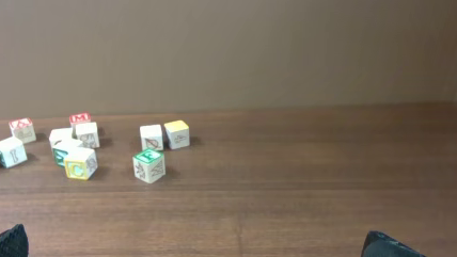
> Give the lateral move that would center the gripper on the pale block @ 148,160.
It's 5.9 centimetres left.
> how far do I still have to push forward to be even with the pale block @ 148,160
It's 30.1 centimetres.
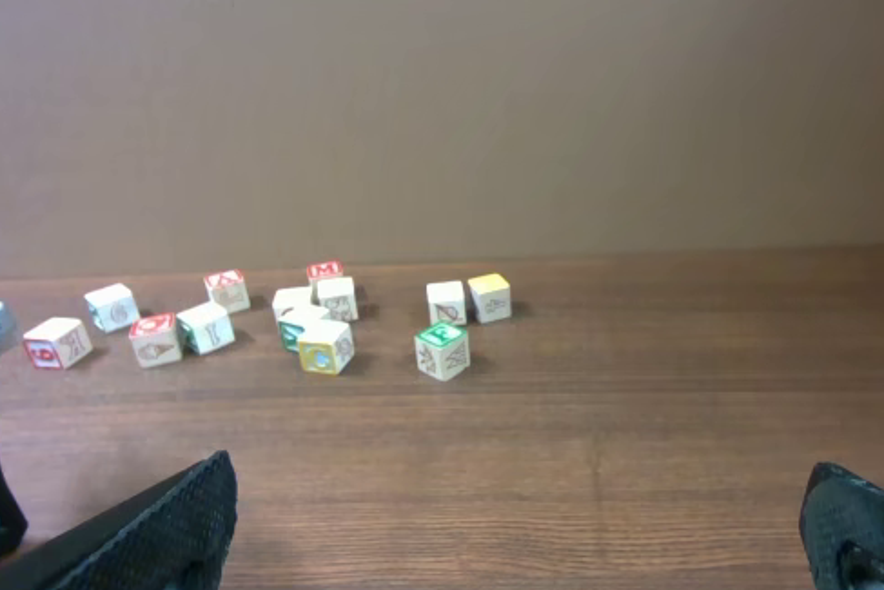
> Give the lateral move that would center the gripper on the pale block @ 442,342.
It's 5.9 centimetres left.
> how far do I still have to push forward to be even with the pale block @ 442,342
It's 30.1 centimetres.
